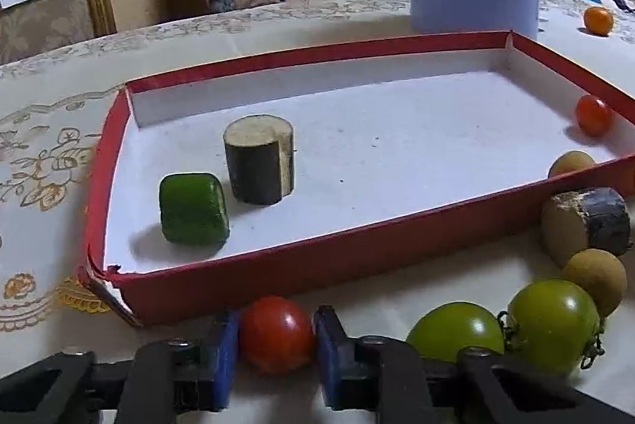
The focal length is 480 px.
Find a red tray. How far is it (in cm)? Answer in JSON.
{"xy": [281, 272], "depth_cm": 17.3}
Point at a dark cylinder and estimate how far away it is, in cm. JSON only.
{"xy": [260, 160], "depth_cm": 22.5}
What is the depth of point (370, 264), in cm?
18.6
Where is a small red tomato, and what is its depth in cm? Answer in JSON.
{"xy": [278, 335], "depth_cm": 13.7}
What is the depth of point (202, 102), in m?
0.326
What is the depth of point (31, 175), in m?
0.292
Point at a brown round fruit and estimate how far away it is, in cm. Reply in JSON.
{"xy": [595, 281], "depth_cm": 15.0}
